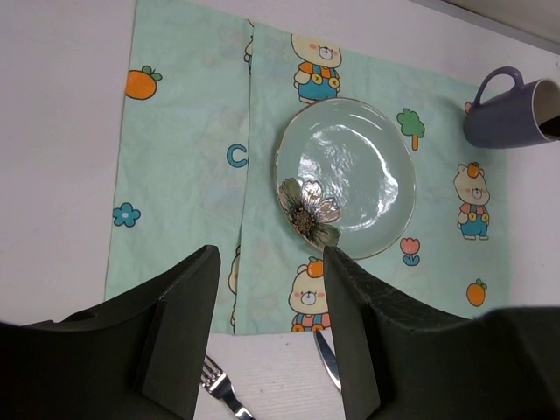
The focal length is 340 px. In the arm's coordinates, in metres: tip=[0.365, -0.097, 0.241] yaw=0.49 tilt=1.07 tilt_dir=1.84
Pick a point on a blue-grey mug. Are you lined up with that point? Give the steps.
Blue-grey mug: pixel (520, 117)
Spot straight below the gripper: (198, 257)
Error right in the image ≈ 0.380 m
Error up in the image ≈ 0.173 m
Image right, in the arm's axes = (cos(yaw), sin(yaw)) = (cos(0.49), sin(0.49)) = (0.882, 0.471)
Image up, in the arm's axes = (-sin(yaw), cos(yaw)) = (-0.471, 0.882)
Move = error right · image right + error up · image up = 0.380 · (0.882, 0.471) + 0.173 · (-0.471, 0.882) = (0.254, 0.332) m
Goal = tip + move = (0.365, -0.097) + (0.254, 0.332) = (0.619, 0.235) m
Distance to move = √(0.254² + 0.332²) = 0.418 m
Lined up (within 0.02 m)? 0.418 ≥ 0.02, so no
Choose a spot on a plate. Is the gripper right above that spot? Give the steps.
Plate: pixel (345, 178)
Spot straight below the gripper: (198, 257)
Error right in the image ≈ 0.178 m
Error up in the image ≈ 0.099 m
Image right, in the arm's axes = (cos(yaw), sin(yaw)) = (cos(0.49), sin(0.49)) = (0.882, 0.471)
Image up, in the arm's axes = (-sin(yaw), cos(yaw)) = (-0.471, 0.882)
Move = error right · image right + error up · image up = 0.178 · (0.882, 0.471) + 0.099 · (-0.471, 0.882) = (0.110, 0.171) m
Goal = tip + move = (0.365, -0.097) + (0.110, 0.171) = (0.475, 0.074) m
Distance to move = √(0.110² + 0.171²) = 0.203 m
Lined up (within 0.02 m)? 0.203 ≥ 0.02, so no
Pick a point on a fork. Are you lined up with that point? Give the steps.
Fork: pixel (214, 381)
Spot straight below the gripper: (198, 257)
Error right in the image ≈ 0.019 m
Error up in the image ≈ -0.127 m
Image right, in the arm's axes = (cos(yaw), sin(yaw)) = (cos(0.49), sin(0.49)) = (0.882, 0.471)
Image up, in the arm's axes = (-sin(yaw), cos(yaw)) = (-0.471, 0.882)
Move = error right · image right + error up · image up = 0.019 · (0.882, 0.471) + (-0.127) · (-0.471, 0.882) = (0.077, -0.103) m
Goal = tip + move = (0.365, -0.097) + (0.077, -0.103) = (0.442, -0.200) m
Distance to move = √(0.077² + (-0.103)²) = 0.129 m
Lined up (within 0.02 m)? 0.129 ≥ 0.02, so no
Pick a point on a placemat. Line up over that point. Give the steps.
Placemat: pixel (208, 69)
Spot straight below the gripper: (198, 257)
Error right in the image ≈ 0.005 m
Error up in the image ≈ 0.208 m
Image right, in the arm's axes = (cos(yaw), sin(yaw)) = (cos(0.49), sin(0.49)) = (0.882, 0.471)
Image up, in the arm's axes = (-sin(yaw), cos(yaw)) = (-0.471, 0.882)
Move = error right · image right + error up · image up = 0.005 · (0.882, 0.471) + 0.208 · (-0.471, 0.882) = (-0.094, 0.186) m
Goal = tip + move = (0.365, -0.097) + (-0.094, 0.186) = (0.271, 0.089) m
Distance to move = √((-0.094)² + 0.186²) = 0.208 m
Lined up already (within 0.02 m)? 0.208 ≥ 0.02, so no
